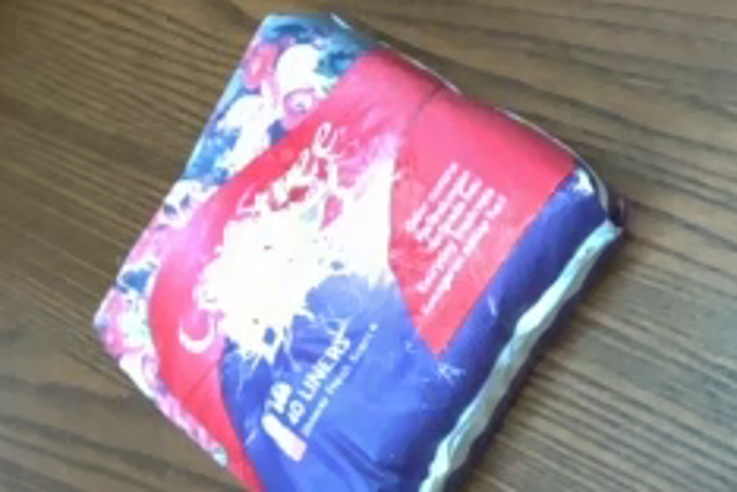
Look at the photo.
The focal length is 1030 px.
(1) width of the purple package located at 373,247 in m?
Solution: Approximately 0.121 m.
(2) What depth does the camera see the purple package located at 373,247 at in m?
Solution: Approximately 0.284 m.
